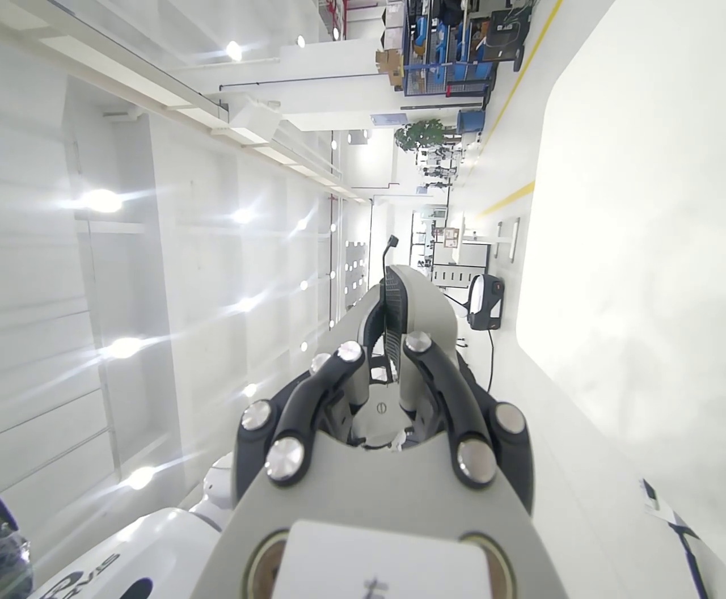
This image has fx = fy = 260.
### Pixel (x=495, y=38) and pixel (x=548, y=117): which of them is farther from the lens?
Pixel (x=495, y=38).

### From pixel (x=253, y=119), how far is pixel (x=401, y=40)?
2.73 m.

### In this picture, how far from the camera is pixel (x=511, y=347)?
2.64 m.

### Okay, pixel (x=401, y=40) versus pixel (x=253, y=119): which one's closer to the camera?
Pixel (x=401, y=40).

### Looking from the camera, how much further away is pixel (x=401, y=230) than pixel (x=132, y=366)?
3.94 m.

